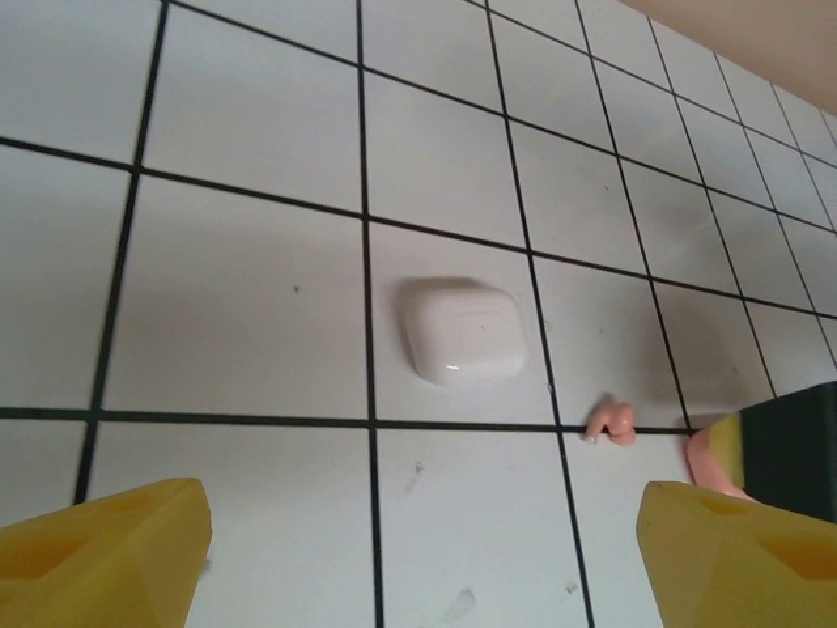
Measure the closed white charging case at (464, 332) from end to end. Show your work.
Actual size: about 4.6 cm
Edges: (459, 286), (471, 383)
Size in pixels = sqrt((471 - 459)^2 + (383 - 286)^2) = 98 px
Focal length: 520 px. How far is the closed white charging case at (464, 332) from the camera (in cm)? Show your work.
Distance = focal length * actual size / size in pixels = 520 * 4.6 / 98 = 24.4 cm
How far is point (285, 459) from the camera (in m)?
0.19
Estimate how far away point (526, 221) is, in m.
0.30
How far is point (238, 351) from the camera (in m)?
0.20
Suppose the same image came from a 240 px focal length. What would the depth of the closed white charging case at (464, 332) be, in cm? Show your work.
Distance = focal length * actual size / size in pixels = 240 * 4.6 / 98 = 11.3 cm
